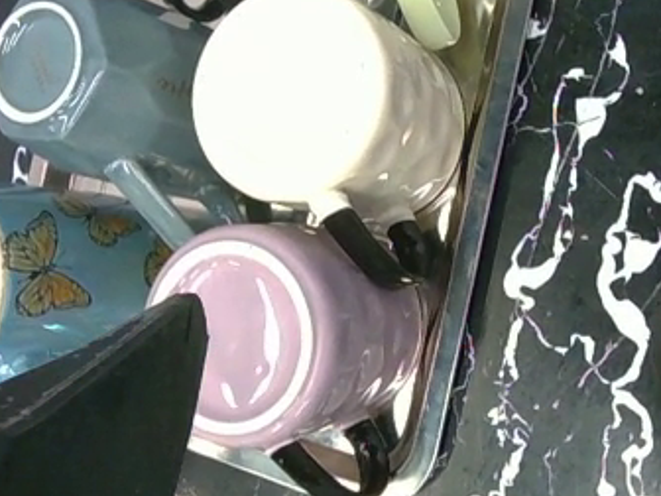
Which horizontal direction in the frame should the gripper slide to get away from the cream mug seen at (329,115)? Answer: right
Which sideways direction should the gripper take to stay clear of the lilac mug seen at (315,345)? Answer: right
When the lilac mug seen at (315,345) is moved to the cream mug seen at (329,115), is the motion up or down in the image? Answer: up
